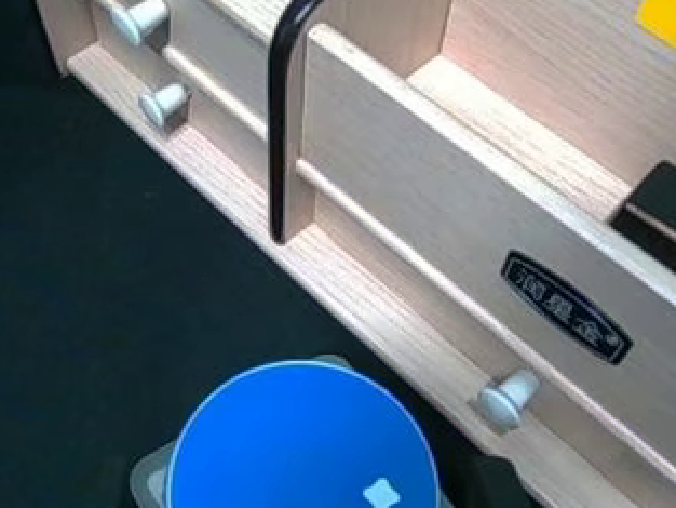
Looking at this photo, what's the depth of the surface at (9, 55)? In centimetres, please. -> 30.1 centimetres
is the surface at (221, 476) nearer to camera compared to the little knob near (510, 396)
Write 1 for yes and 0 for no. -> 1
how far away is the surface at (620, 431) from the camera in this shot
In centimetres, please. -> 19.2 centimetres
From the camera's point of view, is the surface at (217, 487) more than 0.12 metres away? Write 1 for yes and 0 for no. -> 1
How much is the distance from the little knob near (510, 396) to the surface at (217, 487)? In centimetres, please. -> 8.2 centimetres
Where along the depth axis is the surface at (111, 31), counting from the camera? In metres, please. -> 0.278 metres
